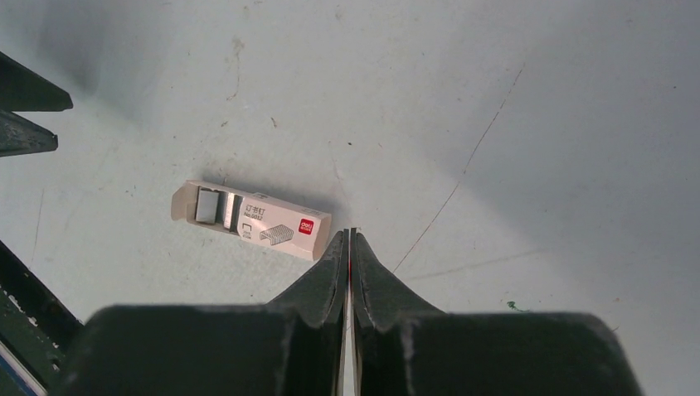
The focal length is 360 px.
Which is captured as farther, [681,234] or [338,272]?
[681,234]

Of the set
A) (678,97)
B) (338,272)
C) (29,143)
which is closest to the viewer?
(338,272)

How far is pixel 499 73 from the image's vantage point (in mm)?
196

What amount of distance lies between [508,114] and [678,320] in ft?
0.46

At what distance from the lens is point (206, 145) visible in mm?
251

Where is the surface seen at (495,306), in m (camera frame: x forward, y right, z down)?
(0.211, 0.086, 0.065)

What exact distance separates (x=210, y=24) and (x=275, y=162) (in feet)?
0.34

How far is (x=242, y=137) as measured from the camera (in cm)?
24.2

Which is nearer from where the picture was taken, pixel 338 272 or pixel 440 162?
pixel 338 272

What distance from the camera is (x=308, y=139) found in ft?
0.76

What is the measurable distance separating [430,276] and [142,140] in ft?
0.75

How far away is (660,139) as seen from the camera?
180 mm

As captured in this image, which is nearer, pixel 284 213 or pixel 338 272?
pixel 338 272

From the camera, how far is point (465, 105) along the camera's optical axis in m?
0.20

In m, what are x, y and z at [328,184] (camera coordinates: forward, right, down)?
(0.230, -0.014, -0.009)

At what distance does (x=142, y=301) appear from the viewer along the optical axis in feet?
0.92

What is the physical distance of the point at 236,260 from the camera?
10.01 inches

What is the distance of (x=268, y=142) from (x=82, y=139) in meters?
0.16

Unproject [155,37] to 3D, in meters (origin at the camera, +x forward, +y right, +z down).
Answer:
(0.252, -0.138, -0.114)

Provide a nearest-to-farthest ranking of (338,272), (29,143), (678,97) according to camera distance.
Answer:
(338,272) → (678,97) → (29,143)

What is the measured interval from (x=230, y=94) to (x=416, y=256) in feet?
0.53

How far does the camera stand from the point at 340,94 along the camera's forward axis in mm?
221

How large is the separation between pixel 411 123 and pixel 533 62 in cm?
7.2
